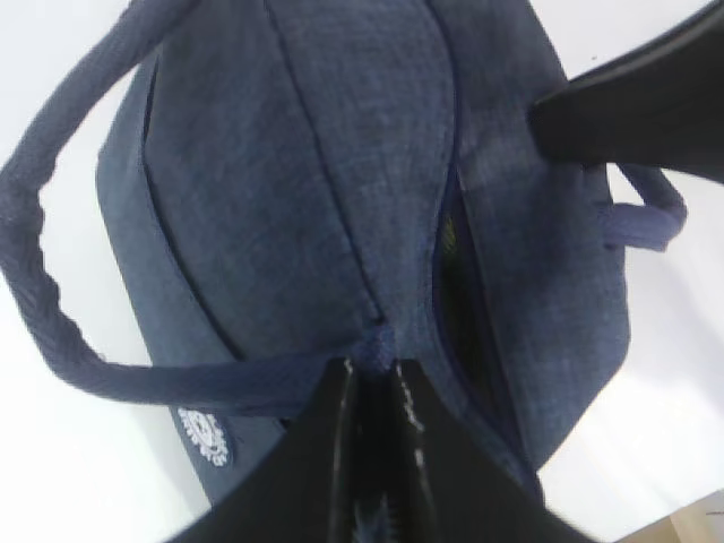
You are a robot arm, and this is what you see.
i need the depth for the surface at (70, 24)
A) 9 cm B) 33 cm C) 63 cm D) 18 cm
B
From the camera, how far is the surface at (94, 261)?
A) 13 cm B) 28 cm
B
Depth of the surface at (671, 411) from the viewer?
A) 39 cm B) 21 cm
A
how far the surface at (94, 261) from the surface at (697, 465)
A) 14 cm B) 24 cm C) 40 cm D) 9 cm
C
Given the surface at (566, 484) and the surface at (72, 247), return the one farther from the camera.
A) the surface at (72, 247) B) the surface at (566, 484)
B
how far apart the surface at (671, 411) and the surface at (72, 247)
A) 64 cm B) 39 cm
B
For this image, determine the depth of the surface at (554, 483).
A) 14 cm B) 9 cm C) 22 cm D) 33 cm
D
